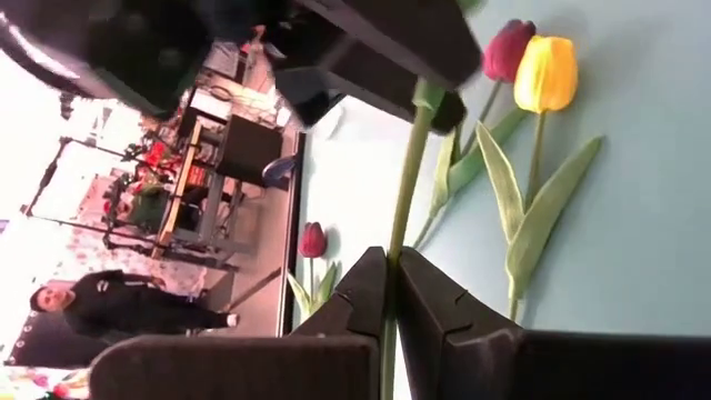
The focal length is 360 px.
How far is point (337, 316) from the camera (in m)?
0.064
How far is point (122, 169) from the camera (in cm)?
370.1
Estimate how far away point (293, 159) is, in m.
0.602
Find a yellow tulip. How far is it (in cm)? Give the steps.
Position in the image: (544, 71)
Opposite edges: (540, 114), (554, 36)
Apparent span = sqrt((554 - 540)^2 + (114 - 36)^2) = 79 px
True span ≈ 4.6 cm
Distance = focal length * true span / apparent span = 360 * 4.6 / 79 = 21.0 cm
